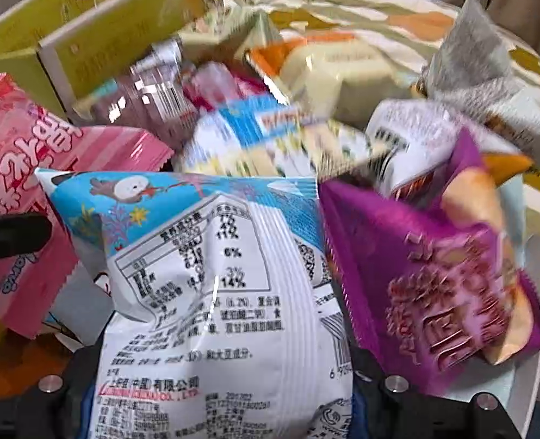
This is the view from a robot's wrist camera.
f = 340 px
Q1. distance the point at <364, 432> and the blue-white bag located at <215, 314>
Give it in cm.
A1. 4.7 cm

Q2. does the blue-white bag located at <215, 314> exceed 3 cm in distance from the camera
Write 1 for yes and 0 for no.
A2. 1

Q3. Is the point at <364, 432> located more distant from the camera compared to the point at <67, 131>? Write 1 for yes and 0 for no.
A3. 0

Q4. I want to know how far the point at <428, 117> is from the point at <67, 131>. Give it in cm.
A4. 19.2 cm

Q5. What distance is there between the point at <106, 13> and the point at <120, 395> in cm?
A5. 33.3 cm

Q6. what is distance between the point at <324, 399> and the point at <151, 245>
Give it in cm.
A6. 6.0 cm

